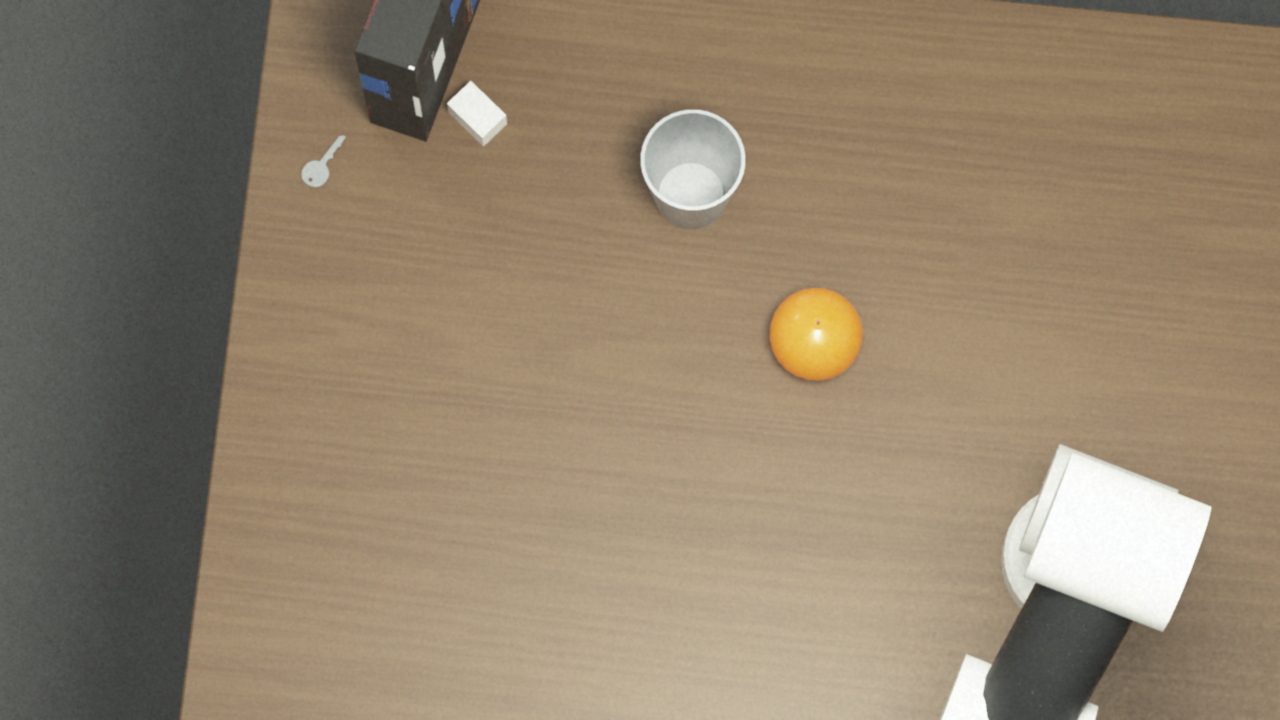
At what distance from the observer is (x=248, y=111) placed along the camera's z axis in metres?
4.342

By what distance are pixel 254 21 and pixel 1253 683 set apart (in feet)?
4.856

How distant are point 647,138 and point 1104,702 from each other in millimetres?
635

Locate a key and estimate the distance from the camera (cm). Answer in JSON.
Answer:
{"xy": [320, 167], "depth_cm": 356.1}

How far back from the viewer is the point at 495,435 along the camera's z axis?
3507mm

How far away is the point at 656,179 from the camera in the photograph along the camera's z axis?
3532 mm

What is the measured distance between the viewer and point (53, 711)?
4.185m

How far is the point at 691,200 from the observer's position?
3554 mm

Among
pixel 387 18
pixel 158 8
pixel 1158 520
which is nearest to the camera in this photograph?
pixel 1158 520

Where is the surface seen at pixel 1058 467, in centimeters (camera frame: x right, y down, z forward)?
(34.6, 8.9, 326.2)

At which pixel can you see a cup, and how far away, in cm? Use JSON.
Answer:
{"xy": [692, 167], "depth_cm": 356.1}

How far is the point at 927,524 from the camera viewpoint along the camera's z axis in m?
3.489

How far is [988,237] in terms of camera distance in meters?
3.551

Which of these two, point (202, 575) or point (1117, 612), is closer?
point (1117, 612)

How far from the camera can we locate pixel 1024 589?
3.440 meters

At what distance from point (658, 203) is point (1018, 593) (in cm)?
46.6

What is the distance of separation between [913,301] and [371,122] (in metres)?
0.516

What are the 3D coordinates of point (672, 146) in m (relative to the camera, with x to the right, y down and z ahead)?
(0.029, -0.190, 3.515)
